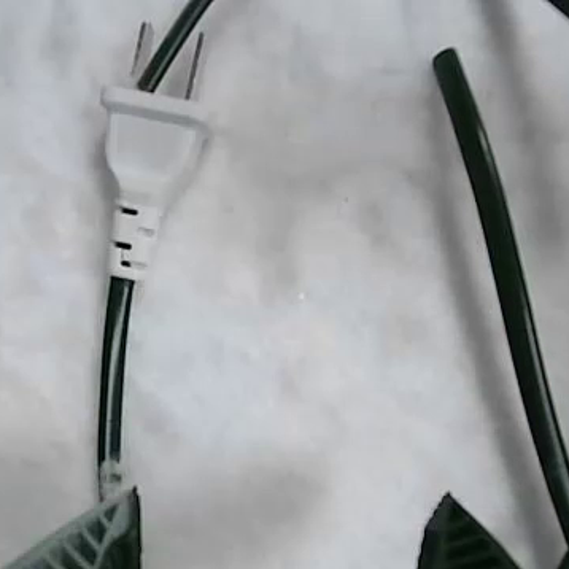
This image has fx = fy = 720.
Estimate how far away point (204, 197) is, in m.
0.154
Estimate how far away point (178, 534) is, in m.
0.155
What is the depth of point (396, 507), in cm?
14.7
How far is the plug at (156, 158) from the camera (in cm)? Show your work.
Actual size ≈ 1.9 cm
Edge pixels: (106, 161), (198, 156)
Size in pixels = √((198 - 106)² + (161 - 156)²) = 92 px
Depth = focal length × actual size / size in pixels = 720 × 1.9 / 92 = 14.9 cm
